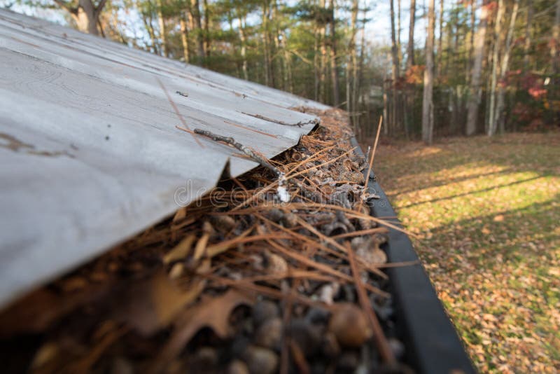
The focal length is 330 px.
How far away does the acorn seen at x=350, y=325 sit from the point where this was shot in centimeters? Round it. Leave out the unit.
13
